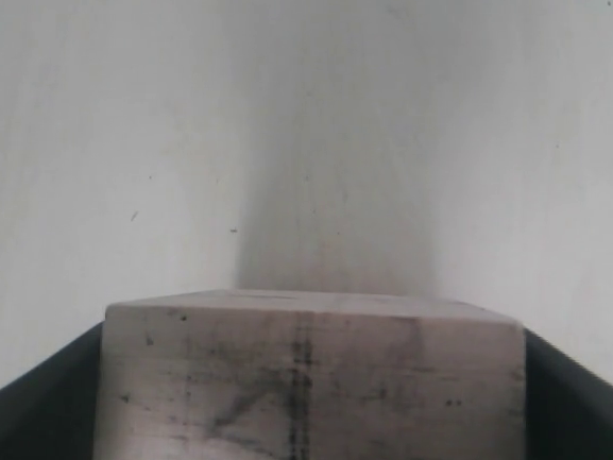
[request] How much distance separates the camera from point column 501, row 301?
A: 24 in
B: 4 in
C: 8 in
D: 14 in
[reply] C
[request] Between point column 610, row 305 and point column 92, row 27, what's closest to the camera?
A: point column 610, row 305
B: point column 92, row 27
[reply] A
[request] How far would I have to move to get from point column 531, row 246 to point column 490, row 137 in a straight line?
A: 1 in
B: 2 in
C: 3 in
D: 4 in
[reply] B
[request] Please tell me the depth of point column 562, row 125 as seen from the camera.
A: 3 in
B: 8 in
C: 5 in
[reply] B
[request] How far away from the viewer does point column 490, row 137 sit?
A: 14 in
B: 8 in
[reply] B
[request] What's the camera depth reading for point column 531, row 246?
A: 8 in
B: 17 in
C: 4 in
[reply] A
